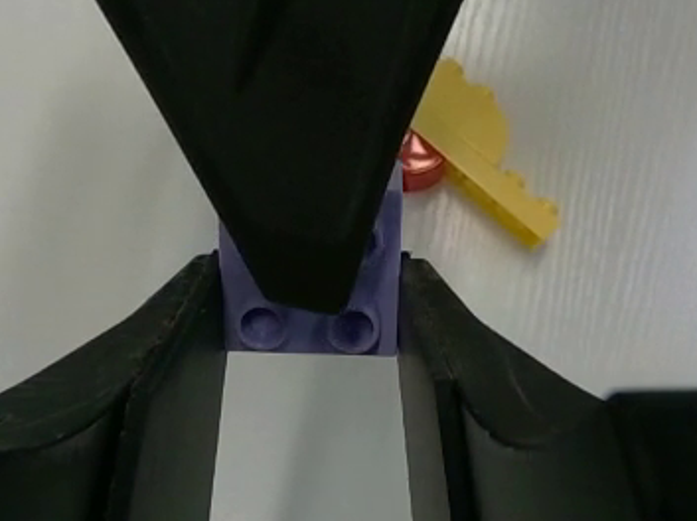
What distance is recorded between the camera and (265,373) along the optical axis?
31.6cm

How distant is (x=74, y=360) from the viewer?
9.7cm

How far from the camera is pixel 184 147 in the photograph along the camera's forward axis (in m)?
0.10

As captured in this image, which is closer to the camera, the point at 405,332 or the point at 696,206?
the point at 405,332

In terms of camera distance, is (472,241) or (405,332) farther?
(472,241)

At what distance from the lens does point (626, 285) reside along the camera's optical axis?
1.015 ft

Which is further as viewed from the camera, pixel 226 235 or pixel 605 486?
pixel 226 235

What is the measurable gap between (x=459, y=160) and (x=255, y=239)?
0.19 metres

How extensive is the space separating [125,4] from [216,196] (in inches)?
1.10

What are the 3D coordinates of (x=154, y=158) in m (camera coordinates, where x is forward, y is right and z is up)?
(0.331, -0.084, 0.044)

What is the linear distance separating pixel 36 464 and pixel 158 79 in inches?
2.16

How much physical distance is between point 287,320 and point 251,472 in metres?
0.19

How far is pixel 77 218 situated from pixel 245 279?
22.2 centimetres

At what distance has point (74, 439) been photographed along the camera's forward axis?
6.7 cm

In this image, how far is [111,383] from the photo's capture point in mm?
88

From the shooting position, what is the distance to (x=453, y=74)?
296 mm

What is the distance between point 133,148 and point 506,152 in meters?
0.16

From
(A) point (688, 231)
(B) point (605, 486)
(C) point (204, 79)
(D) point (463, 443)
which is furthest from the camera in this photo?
(A) point (688, 231)

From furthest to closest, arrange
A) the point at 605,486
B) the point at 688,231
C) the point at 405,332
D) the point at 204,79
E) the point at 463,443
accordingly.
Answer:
the point at 688,231 → the point at 405,332 → the point at 204,79 → the point at 463,443 → the point at 605,486

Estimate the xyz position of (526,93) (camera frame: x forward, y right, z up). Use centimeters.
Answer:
(32.3, 7.5, 7.1)

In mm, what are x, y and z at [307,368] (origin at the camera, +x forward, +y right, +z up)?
(315, -17, -42)

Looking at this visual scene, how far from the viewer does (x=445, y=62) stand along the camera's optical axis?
0.976 ft

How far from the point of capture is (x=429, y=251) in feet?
1.04
